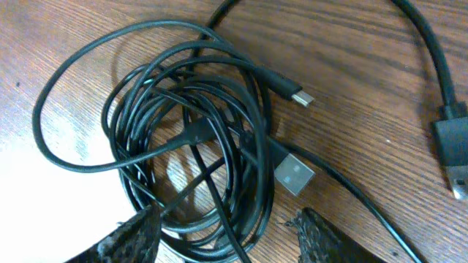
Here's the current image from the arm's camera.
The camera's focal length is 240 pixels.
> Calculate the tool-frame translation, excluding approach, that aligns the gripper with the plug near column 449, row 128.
It's 7.9 centimetres to the right and 3.6 centimetres up in the gripper's frame.
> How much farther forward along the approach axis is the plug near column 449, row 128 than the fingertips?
The plug near column 449, row 128 is 0.7 centimetres ahead.
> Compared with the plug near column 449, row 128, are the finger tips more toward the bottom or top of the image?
The finger tips are closer to the bottom edge than the plug near column 449, row 128.
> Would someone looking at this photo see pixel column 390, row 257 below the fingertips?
Yes.
